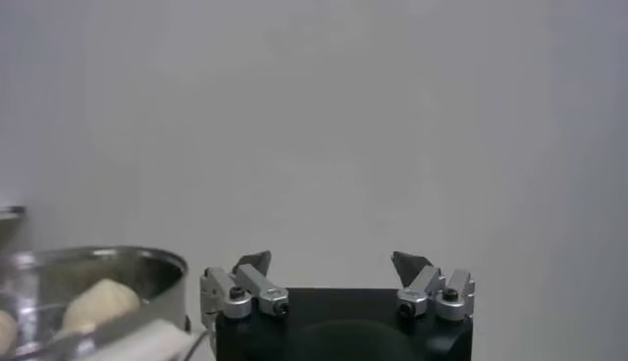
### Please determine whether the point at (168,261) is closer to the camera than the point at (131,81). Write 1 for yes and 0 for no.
1

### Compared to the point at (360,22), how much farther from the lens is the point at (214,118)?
10.4 cm.

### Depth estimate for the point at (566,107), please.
39.4 cm.

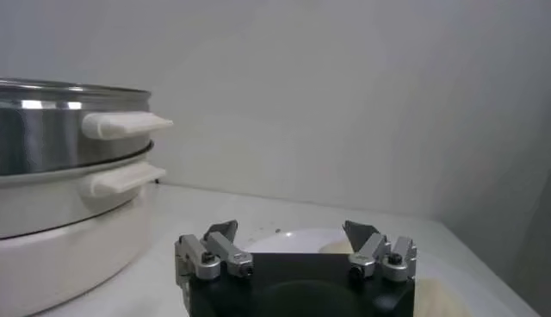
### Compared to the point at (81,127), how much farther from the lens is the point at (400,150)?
33.5 cm.

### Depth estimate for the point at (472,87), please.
55.1 cm.

